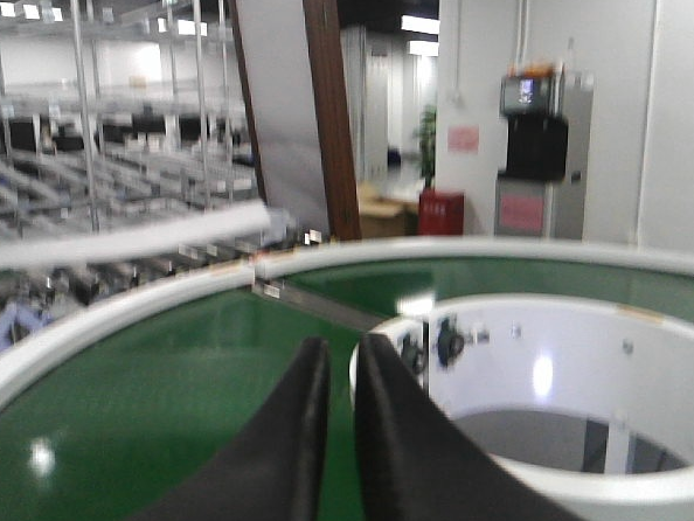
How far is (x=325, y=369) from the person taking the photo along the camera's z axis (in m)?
0.128

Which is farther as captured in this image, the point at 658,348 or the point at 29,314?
the point at 29,314

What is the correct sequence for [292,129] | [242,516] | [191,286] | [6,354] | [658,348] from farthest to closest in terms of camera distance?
1. [292,129]
2. [191,286]
3. [658,348]
4. [6,354]
5. [242,516]

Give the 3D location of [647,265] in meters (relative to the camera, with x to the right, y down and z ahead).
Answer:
(0.790, 0.013, 1.538)

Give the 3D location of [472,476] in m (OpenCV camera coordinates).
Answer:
(0.015, 0.026, 0.071)

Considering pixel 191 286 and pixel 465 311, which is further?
pixel 191 286

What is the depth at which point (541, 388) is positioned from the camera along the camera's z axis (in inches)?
46.07

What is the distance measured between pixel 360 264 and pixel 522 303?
538 millimetres

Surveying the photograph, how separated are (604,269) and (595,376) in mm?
495

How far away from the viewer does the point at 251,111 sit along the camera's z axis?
224.0 centimetres

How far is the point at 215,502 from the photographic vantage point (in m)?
0.063

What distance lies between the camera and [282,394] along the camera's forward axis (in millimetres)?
100

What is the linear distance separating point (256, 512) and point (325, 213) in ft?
6.735

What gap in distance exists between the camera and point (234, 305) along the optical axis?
126.7cm

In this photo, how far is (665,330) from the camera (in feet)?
3.374

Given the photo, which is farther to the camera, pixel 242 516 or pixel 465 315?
pixel 465 315

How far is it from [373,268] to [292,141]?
0.779 metres

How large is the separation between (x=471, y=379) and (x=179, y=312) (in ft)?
2.031

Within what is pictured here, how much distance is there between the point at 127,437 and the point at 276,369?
0.840 feet

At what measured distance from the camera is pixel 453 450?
0.253ft

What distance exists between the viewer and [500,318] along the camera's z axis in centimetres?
115.7

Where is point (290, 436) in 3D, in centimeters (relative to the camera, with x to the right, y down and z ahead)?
(-0.9, 2.8, 9.3)

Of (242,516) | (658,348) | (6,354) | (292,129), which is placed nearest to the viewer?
(242,516)
